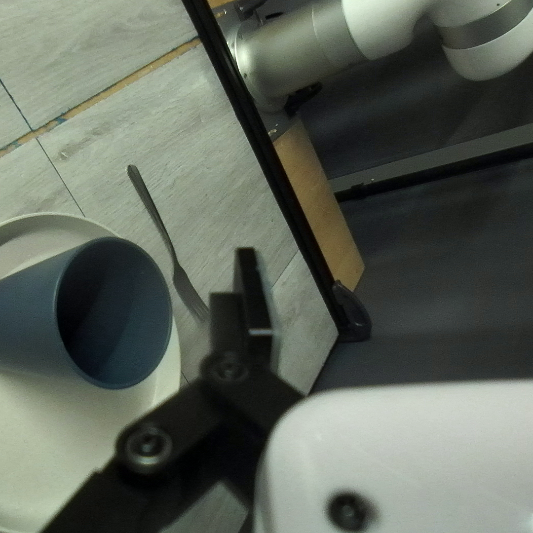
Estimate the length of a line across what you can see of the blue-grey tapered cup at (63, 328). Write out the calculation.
True span ≈ 7.5 cm
Edge pixels: (56, 375), (77, 246)
Apparent span = √((77 - 56)² + (375 - 246)²) = 131 px
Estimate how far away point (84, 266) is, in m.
0.35
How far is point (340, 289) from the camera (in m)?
0.78
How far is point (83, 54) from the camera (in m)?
0.52
